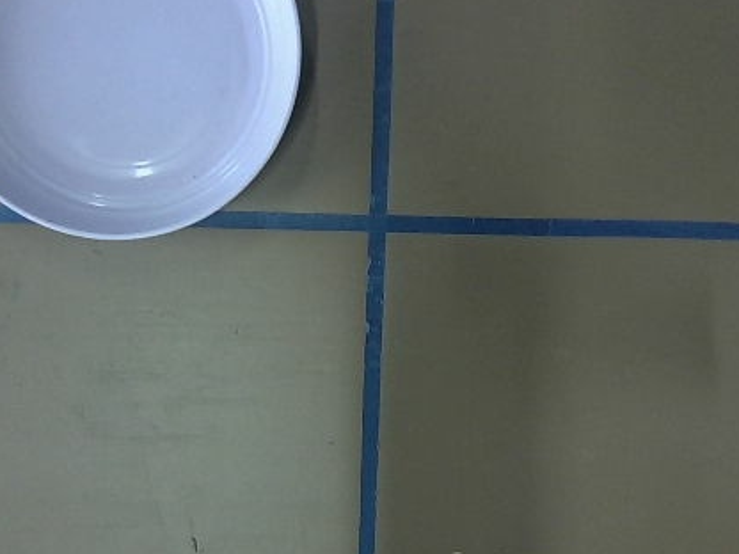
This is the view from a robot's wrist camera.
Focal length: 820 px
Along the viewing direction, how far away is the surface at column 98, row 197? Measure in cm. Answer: 45.1 cm.
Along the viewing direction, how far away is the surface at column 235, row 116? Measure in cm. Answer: 45.2 cm.
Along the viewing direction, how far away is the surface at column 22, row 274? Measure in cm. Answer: 46.2 cm.
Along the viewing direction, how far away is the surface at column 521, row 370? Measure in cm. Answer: 47.6 cm.
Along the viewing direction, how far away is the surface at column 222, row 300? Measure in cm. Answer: 46.7 cm.
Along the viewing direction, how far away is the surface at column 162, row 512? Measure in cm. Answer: 47.9 cm.
